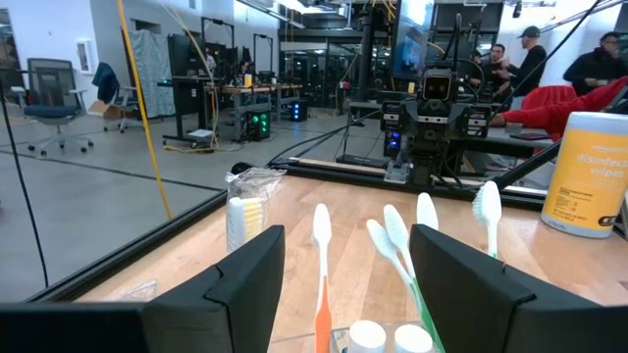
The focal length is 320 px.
| the white brush @ (426, 210) axial distance ahead of gripper | 108 mm. |
| the white brush @ (426, 210) sideways correction | Right 67 mm. |
